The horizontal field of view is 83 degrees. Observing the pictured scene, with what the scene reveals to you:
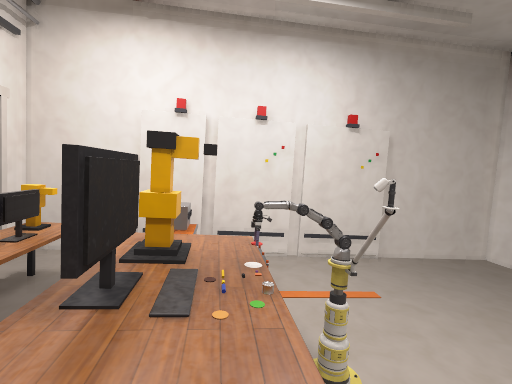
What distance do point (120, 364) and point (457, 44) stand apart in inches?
264.26

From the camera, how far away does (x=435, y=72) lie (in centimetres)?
518.8

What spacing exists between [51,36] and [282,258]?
16.348 feet

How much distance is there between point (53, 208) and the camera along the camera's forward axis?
4.547 meters

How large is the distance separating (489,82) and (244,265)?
19.863ft

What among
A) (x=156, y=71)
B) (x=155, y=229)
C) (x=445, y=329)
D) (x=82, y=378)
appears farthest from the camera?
(x=156, y=71)

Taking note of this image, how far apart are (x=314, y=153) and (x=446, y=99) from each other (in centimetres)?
269.6

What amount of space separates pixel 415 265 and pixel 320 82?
139.93 inches

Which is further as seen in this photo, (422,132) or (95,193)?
(422,132)

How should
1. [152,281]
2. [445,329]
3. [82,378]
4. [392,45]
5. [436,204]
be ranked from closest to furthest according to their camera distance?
[82,378]
[152,281]
[445,329]
[392,45]
[436,204]

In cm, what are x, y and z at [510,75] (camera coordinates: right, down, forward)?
(471.2, -215.7, 534.0)

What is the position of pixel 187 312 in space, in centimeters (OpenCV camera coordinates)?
(-31.4, 55.3, 132.3)

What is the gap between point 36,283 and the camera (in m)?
3.339

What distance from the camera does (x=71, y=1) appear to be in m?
4.339

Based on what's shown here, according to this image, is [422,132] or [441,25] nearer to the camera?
[441,25]

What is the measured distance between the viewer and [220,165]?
4751 mm

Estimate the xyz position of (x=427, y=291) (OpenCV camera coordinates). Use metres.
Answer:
(2.289, 1.328, 3.851)

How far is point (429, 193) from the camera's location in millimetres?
5373

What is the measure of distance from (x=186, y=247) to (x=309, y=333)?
139.6cm

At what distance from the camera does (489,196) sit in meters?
5.543

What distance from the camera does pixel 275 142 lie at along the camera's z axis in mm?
4837

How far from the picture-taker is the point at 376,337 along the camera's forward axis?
104.86 inches
